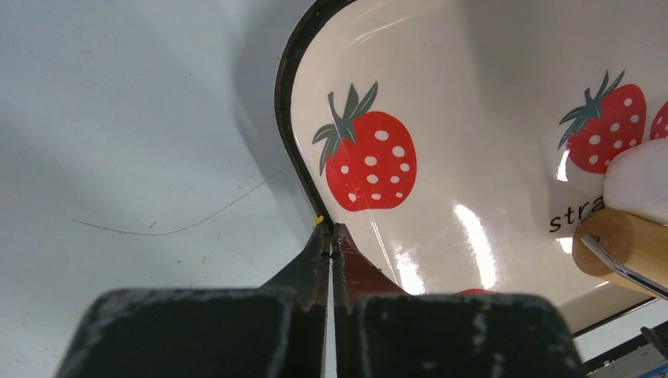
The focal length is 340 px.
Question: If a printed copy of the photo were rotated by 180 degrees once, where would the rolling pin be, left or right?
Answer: left

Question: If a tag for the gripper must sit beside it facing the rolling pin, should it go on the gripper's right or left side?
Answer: right

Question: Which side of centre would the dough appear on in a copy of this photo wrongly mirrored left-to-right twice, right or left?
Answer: right

